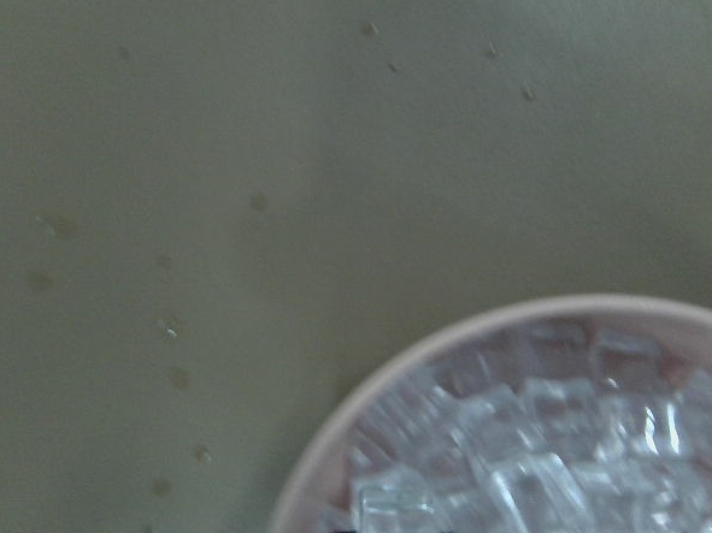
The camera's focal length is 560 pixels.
**Question:** What depth would a depth sensor at the camera report for pixel (343,330)?
**Answer:** I'd say 10.1 inches.

**Question:** If I drew a straight line from pixel (704,49) to pixel (227,169), how long would it be?
**Answer:** Roughly 8.6 inches.

**Question:** Find the distance between pixel (111,415) and the camera.
**Answer:** The camera is 10.3 inches from pixel (111,415).

**Question:** Going by depth from the camera, is pixel (564,495) the nearer one relative to pixel (704,49)? Return a boolean.
**Answer:** true

**Question:** From the camera, how far is pixel (227,169)?
**Answer:** Estimated at 10.0 inches.

**Question:** Find the distance between pixel (103,418) and the camera.
**Answer:** About 10.4 inches from the camera.

